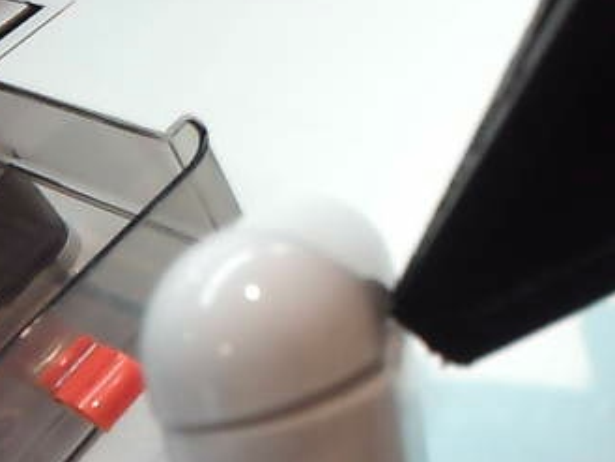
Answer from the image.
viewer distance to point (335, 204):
330 mm
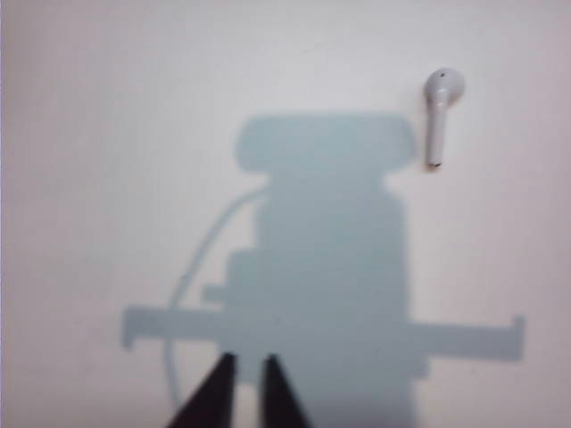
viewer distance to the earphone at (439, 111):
191 mm
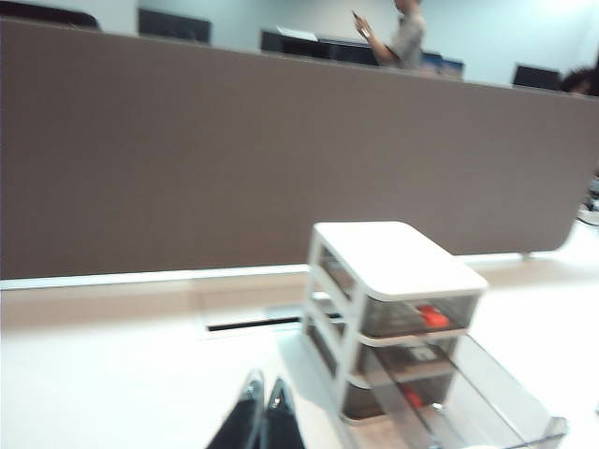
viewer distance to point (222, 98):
536 mm
